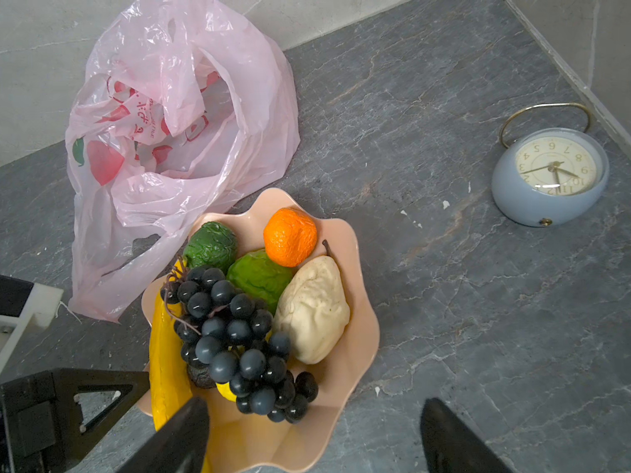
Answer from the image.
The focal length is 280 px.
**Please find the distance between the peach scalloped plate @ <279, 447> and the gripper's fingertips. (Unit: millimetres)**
Looks like 176 millimetres.

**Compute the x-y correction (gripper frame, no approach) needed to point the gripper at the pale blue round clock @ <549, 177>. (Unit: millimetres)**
You'd move 220 millimetres right and 27 millimetres up.

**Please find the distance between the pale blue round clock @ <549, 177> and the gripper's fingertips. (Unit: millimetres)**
Looks like 296 millimetres.

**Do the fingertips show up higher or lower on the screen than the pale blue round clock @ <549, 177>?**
In the picture, the fingertips appear lower than the pale blue round clock @ <549, 177>.

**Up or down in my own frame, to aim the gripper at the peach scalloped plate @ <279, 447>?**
You'd move down.

